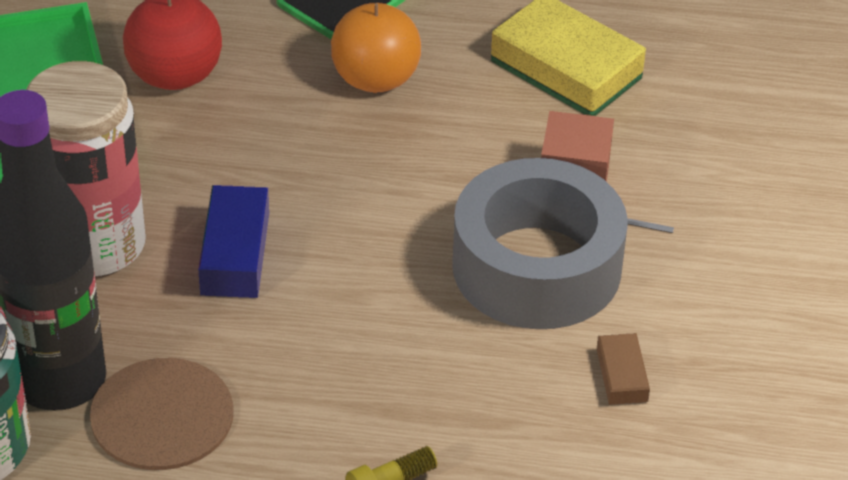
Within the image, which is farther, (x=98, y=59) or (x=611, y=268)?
(x=98, y=59)

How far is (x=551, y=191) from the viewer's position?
4.825ft

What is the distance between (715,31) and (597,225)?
285mm

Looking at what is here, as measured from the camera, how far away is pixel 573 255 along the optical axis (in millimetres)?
1411

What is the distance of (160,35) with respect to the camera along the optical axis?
1544 mm

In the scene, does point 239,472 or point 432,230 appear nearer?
point 239,472

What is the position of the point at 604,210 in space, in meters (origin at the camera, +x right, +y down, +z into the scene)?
(0.121, -0.020, 1.442)

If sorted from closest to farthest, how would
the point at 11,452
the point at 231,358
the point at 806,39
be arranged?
the point at 11,452, the point at 231,358, the point at 806,39

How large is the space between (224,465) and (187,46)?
350mm

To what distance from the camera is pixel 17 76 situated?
1594mm

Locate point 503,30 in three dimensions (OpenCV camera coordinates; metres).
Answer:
(0.059, -0.156, 1.601)

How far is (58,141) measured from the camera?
1.368m

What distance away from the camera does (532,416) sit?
1.376 m

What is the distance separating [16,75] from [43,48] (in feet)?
0.116

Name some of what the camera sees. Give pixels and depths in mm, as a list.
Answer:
- bolt (398, 467): 1319 mm
- sponge (568, 55): 1582 mm

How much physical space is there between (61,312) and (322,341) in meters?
0.189

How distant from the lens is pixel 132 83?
159.6 cm

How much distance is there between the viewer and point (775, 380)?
4.600ft
